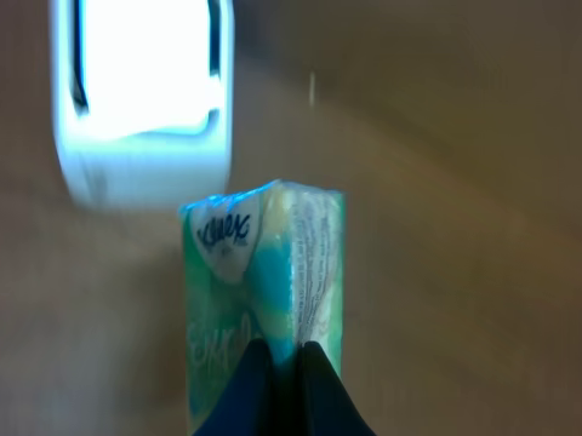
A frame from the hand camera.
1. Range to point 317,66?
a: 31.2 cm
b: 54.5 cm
a
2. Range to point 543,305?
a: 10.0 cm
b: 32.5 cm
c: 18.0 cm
b
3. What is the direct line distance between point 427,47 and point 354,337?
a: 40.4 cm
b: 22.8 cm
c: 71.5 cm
b
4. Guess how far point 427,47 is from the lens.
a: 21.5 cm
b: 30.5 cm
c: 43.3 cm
b
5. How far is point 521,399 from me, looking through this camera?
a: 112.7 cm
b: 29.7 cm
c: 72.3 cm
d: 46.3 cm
b
